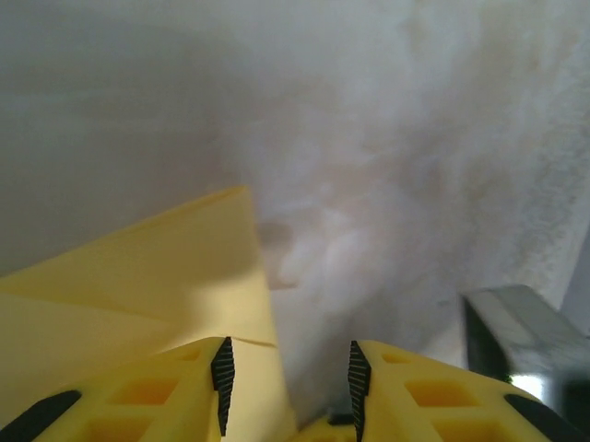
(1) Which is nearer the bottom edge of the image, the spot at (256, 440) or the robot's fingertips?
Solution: The spot at (256, 440).
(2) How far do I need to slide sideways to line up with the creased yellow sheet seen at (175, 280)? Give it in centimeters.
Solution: Left by 3.1 cm.
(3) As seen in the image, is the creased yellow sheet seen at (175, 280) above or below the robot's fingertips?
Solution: Above.
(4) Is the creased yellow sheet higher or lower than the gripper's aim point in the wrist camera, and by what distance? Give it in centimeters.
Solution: Up by 1.7 cm.
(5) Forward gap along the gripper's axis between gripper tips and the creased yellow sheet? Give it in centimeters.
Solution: About 1.0 cm.
